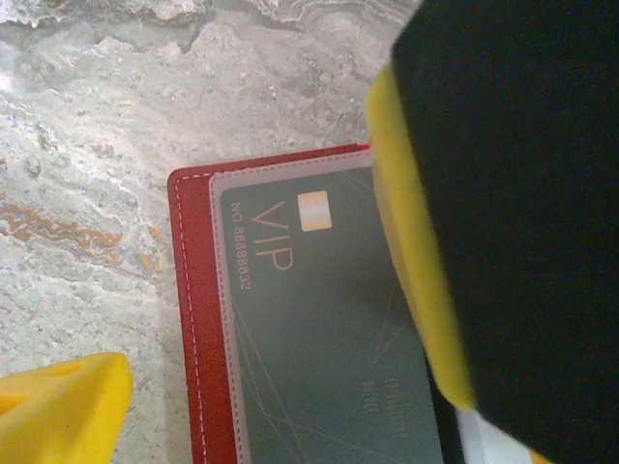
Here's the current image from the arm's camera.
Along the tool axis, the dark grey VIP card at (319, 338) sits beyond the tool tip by 1.1cm.
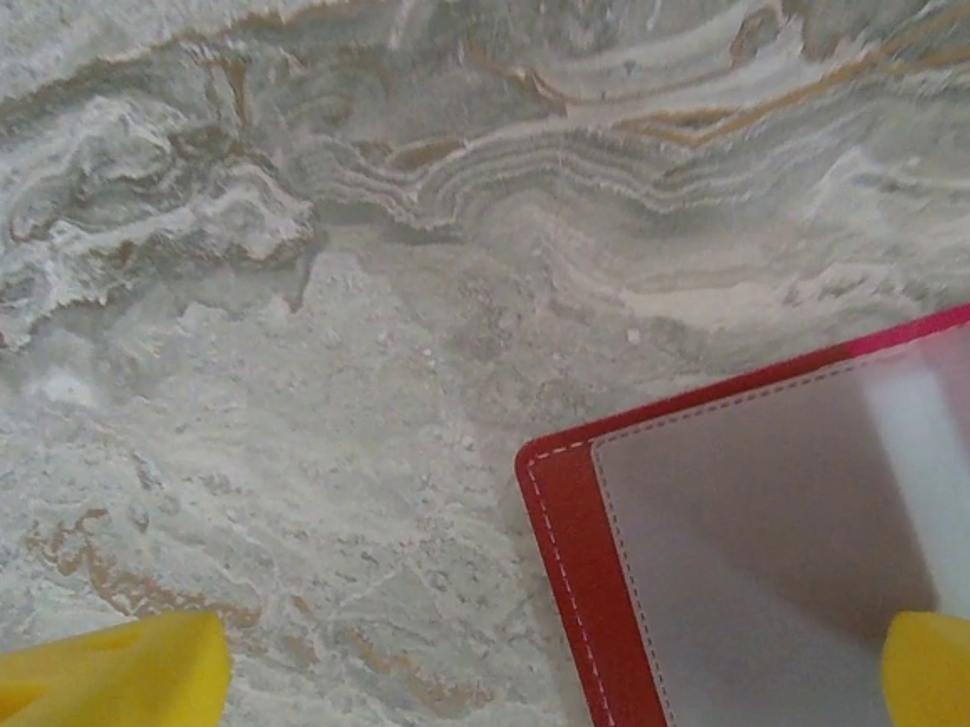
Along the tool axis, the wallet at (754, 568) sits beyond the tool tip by 2.0cm.
